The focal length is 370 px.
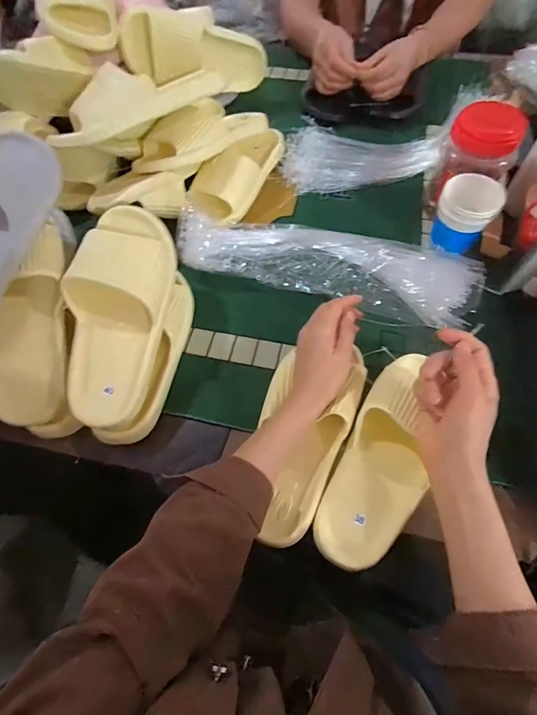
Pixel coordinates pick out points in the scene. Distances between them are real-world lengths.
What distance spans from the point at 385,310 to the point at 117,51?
23.44 inches

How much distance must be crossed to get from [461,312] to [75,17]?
0.687 m

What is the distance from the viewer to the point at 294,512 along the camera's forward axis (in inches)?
15.40

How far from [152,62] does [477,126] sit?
0.517m

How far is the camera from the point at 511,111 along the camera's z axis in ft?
1.533

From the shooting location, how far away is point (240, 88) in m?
0.678

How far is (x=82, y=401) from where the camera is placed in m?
0.412

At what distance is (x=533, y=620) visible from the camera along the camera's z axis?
276 millimetres

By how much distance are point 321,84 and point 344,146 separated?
6.71 inches

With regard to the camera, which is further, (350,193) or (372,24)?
(372,24)

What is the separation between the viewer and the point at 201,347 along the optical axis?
0.501 meters

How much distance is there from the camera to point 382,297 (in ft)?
1.665

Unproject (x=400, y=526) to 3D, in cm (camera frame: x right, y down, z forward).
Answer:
(13.2, 17.0, 37.5)

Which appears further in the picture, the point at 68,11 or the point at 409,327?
the point at 68,11

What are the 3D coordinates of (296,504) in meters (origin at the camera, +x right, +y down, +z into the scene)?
(0.029, 0.155, 0.395)

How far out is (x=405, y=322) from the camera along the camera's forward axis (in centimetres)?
49.4

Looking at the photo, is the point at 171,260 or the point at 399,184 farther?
the point at 399,184

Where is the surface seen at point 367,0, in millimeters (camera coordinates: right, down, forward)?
(221, -799, 837)

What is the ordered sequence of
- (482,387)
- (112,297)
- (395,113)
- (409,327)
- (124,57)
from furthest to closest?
(395,113), (124,57), (409,327), (112,297), (482,387)

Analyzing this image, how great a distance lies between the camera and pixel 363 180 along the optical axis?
625mm

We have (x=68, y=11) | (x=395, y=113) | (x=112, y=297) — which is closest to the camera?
(x=112, y=297)

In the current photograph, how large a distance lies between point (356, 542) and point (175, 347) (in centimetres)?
30.6

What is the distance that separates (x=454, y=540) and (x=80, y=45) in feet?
2.633
